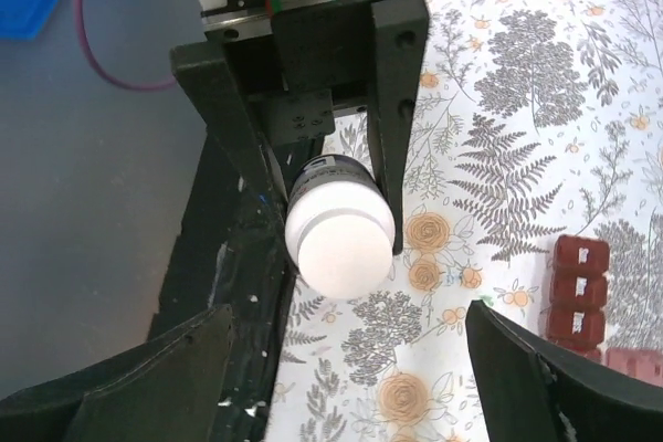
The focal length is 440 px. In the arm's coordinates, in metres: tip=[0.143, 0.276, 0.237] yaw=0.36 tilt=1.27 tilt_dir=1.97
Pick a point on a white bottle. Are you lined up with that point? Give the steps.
White bottle: at (339, 227)
Going straight down, the gripper lands at: (389, 386)
Offset right in the image ≈ -0.005 m
Offset up in the image ≈ 0.038 m
Image right, in the arm's axes = (cos(yaw), sin(yaw)) = (cos(0.36), sin(0.36)) = (0.936, 0.352)
Image up, in the arm's axes = (-sin(yaw), cos(yaw)) = (-0.352, 0.936)
Move = offset right * image right + offset up * image up = -0.005 * (0.936, 0.352) + 0.038 * (-0.352, 0.936) = (-0.018, 0.034) m
Target = tip + move = (0.143, 0.276) + (-0.018, 0.034) = (0.125, 0.310) m
Length of the move = sqrt((-0.018)^2 + 0.034^2) = 0.038 m
Lined up (within 0.02 m)? 0.038 >= 0.02, so no
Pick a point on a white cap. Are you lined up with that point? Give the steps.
White cap: at (345, 256)
Going straight down, the gripper lands at: (389, 386)
Offset right in the image ≈ -0.004 m
Offset up in the image ≈ 0.028 m
Image right, in the arm's axes = (cos(yaw), sin(yaw)) = (cos(0.36), sin(0.36)) = (0.936, 0.352)
Image up, in the arm's axes = (-sin(yaw), cos(yaw)) = (-0.352, 0.936)
Move = offset right * image right + offset up * image up = -0.004 * (0.936, 0.352) + 0.028 * (-0.352, 0.936) = (-0.014, 0.025) m
Target = tip + move = (0.143, 0.276) + (-0.014, 0.025) = (0.129, 0.301) m
Length of the move = sqrt((-0.014)^2 + 0.025^2) = 0.029 m
Lined up (within 0.02 m)? 0.029 >= 0.02, so no
